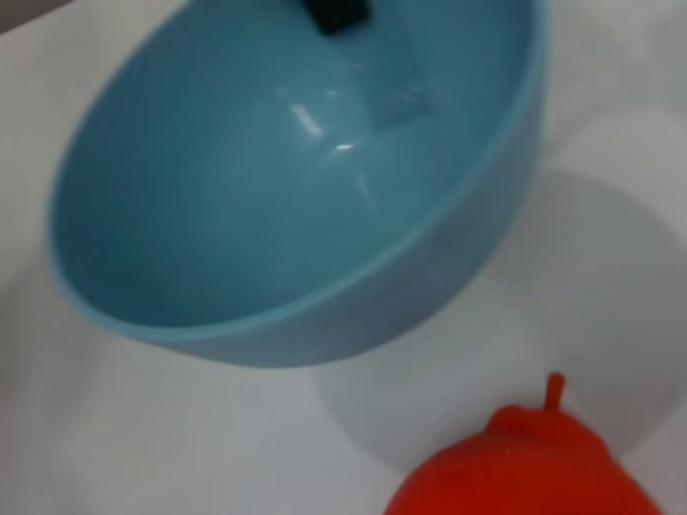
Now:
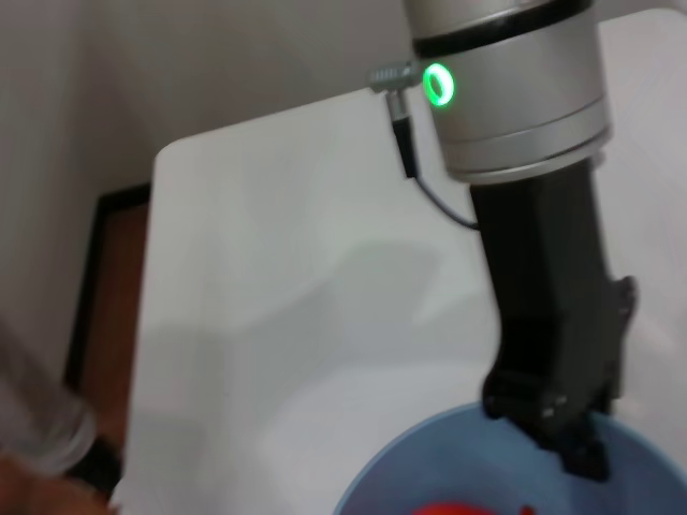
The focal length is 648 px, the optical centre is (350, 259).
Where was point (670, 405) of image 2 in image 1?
[635, 296]
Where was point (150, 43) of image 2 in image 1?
out of view
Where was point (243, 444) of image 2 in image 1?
[34, 457]
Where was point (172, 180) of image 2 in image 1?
out of view
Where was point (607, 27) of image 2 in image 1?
out of view
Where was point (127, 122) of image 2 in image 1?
out of view
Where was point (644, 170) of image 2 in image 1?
out of view
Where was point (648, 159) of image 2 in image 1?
out of view
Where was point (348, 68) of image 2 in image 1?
out of view
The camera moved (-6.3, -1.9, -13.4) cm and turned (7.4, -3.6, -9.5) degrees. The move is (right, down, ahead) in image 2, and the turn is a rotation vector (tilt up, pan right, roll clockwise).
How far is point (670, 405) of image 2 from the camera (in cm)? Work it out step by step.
Same point in image 1: (635, 296)
Lens distortion: small
Corrected for the turn = (635, 296) rotated by (-7.4, 3.6, 9.5) degrees = (674, 436)
Disparity in y = 436 - 405 = 31 px
Pixels from centre = 436 - 259 = 177 px
Depth = (focal length × move down - pixels from centre × move ahead) / disparity = (648 × (-1.9) - 177 × (-13.4)) / 31 = (-1231.2 - (-2371.8)) / 31 = 1140.6 / 31 = 36.8 cm
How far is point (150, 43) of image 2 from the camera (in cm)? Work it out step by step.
Same point in image 1: out of view, so can't triangulate
Depth by eye ≈ 122.2 cm
